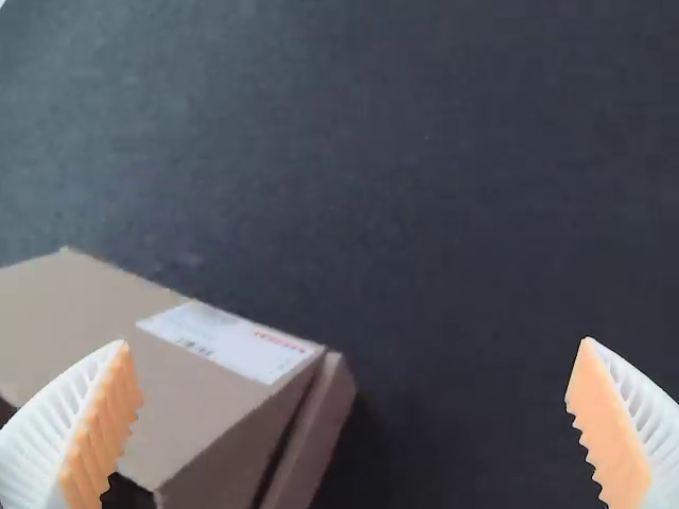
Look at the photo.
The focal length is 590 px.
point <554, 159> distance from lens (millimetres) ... 382
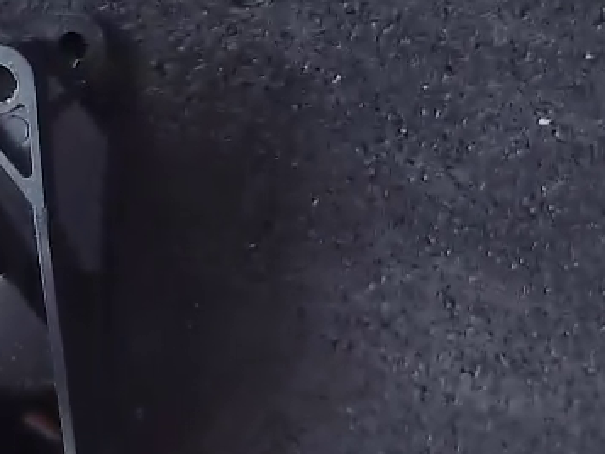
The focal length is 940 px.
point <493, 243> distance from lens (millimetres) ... 129
